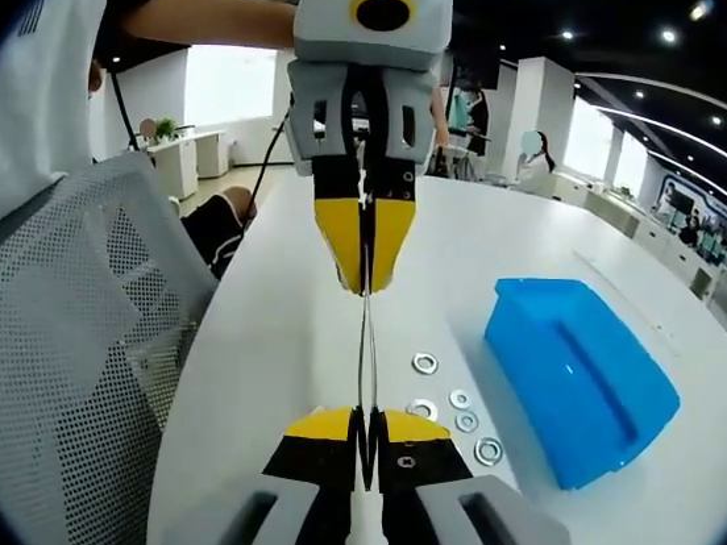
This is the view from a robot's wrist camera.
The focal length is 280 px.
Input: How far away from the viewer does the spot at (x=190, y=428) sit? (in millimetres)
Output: 125 mm
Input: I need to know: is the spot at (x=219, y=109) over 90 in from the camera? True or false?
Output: True
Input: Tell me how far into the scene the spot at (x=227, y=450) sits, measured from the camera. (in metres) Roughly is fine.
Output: 0.12 m
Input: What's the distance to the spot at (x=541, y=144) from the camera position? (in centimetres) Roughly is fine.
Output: 174 cm
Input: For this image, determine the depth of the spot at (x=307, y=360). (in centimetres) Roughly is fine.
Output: 19 cm
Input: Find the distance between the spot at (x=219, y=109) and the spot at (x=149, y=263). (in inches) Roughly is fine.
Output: 185 in
